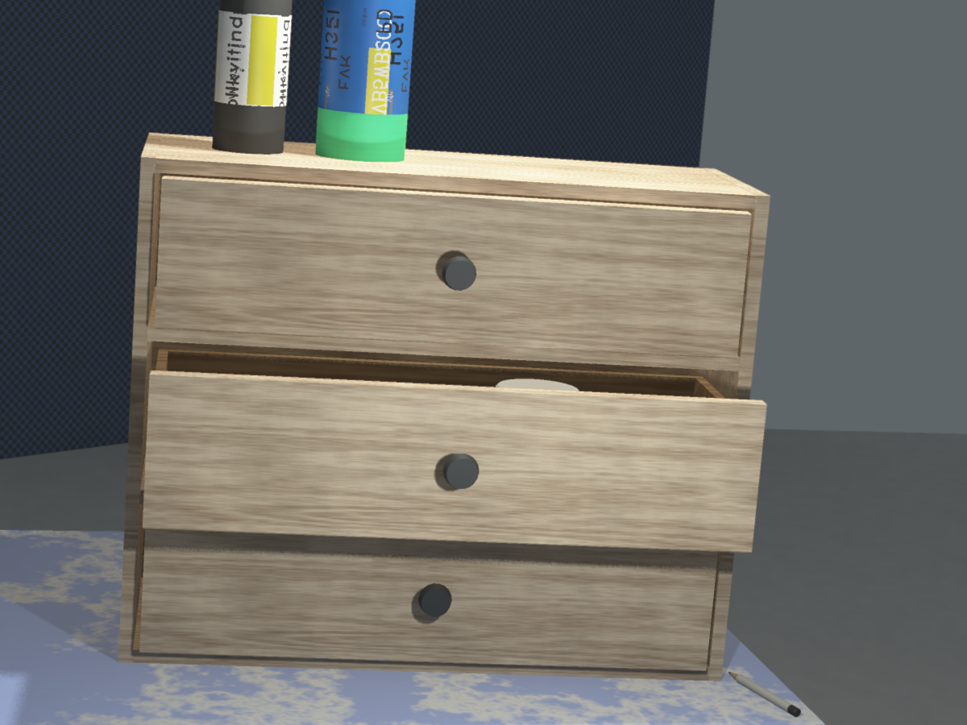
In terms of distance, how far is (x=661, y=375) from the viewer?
1878mm

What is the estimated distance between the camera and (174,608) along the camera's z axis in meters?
1.76

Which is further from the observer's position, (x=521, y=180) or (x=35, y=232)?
(x=35, y=232)

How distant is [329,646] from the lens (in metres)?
1.78

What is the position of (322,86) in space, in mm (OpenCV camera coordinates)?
(-135, -232, 1802)

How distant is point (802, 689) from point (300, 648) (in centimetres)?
270.6

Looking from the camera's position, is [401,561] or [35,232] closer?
[401,561]

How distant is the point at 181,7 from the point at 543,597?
4252 millimetres

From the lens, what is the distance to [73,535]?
2.13 metres

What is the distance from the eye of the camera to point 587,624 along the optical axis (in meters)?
1.81

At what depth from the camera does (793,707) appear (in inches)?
69.74

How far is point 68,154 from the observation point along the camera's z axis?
563.4cm

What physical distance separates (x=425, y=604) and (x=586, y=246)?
320 millimetres

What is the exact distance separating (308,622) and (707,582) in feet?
1.10

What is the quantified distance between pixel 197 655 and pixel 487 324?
368mm

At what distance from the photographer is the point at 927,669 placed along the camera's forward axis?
452.1 cm

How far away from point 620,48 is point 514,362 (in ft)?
17.08

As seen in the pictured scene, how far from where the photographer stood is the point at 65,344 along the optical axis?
5.74m

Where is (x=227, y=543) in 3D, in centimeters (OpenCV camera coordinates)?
(-20.9, 14.8, 175.6)

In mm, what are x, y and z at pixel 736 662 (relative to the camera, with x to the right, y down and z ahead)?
(224, 265, 1898)
